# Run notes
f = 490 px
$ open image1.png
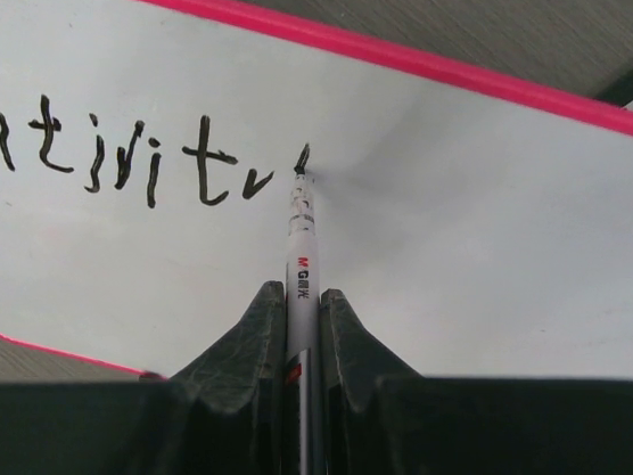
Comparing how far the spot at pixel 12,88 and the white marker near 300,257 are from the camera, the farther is the spot at pixel 12,88.
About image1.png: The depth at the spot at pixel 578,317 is 22.6 cm.
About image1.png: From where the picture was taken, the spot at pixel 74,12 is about 15.5 cm away.
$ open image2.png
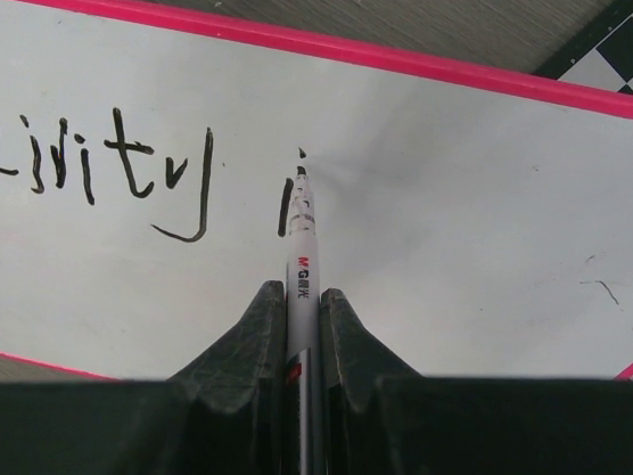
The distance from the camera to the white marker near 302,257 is 13.7 cm.
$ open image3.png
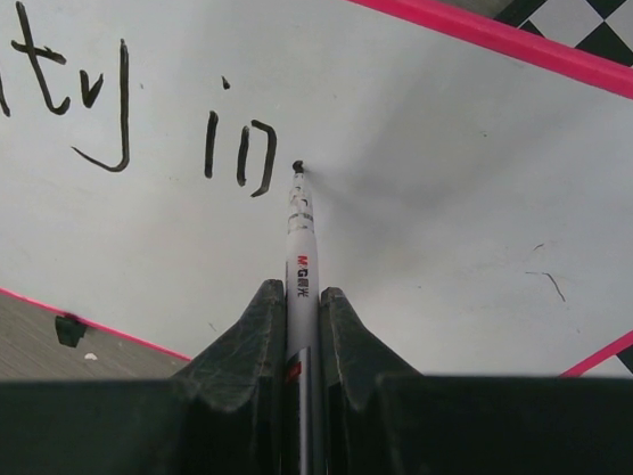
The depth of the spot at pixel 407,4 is 13.3 cm.
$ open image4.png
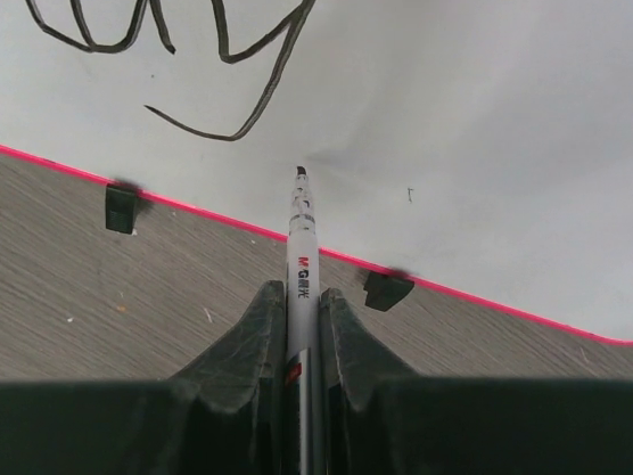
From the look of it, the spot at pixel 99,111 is 18.4 cm from the camera.
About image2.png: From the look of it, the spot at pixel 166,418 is 3.8 cm from the camera.
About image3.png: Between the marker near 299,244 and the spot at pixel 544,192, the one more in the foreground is the marker near 299,244.
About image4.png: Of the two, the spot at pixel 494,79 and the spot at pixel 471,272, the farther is the spot at pixel 471,272.
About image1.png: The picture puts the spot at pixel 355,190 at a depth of 19.0 cm.
